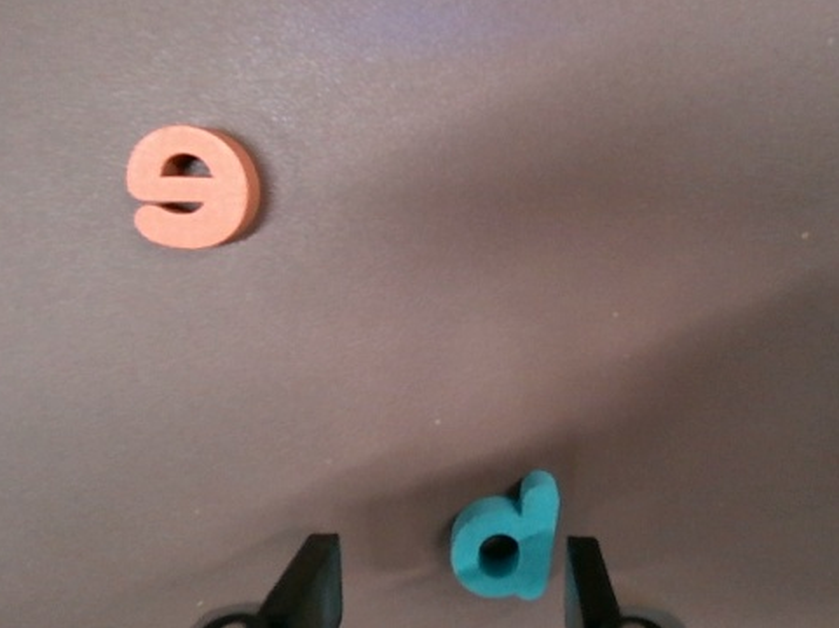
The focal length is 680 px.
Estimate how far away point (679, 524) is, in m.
0.17
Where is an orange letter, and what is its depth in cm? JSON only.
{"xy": [196, 189], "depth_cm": 14.4}
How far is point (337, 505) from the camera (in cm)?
17.1
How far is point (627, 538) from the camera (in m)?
0.17
